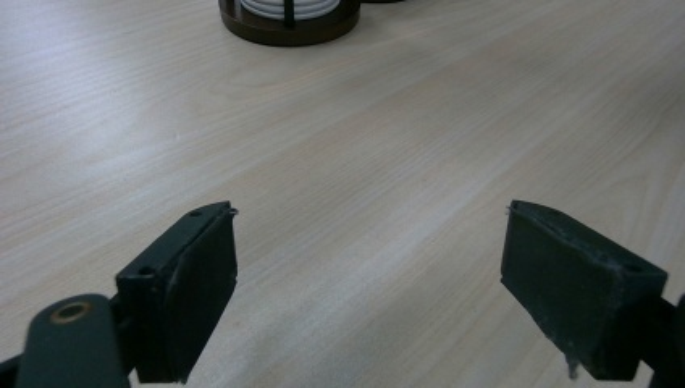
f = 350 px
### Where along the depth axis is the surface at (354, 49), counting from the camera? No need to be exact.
Around 25 centimeters.

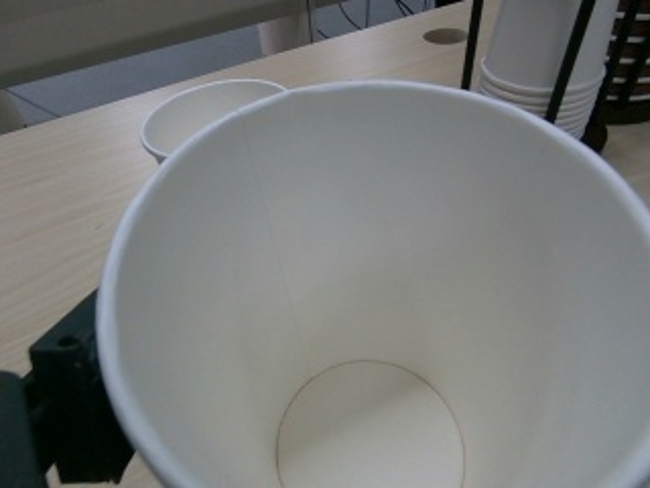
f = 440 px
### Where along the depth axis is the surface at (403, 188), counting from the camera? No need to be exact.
Around 11 centimeters.

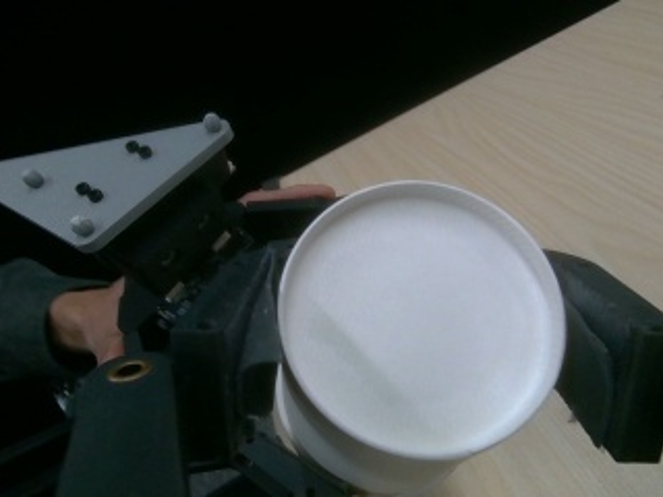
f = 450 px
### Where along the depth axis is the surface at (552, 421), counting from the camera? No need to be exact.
Around 22 centimeters.

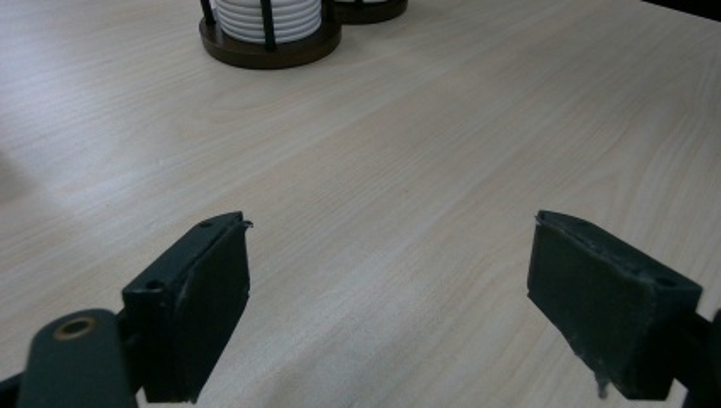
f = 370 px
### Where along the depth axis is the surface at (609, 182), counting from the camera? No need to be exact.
Around 20 centimeters.

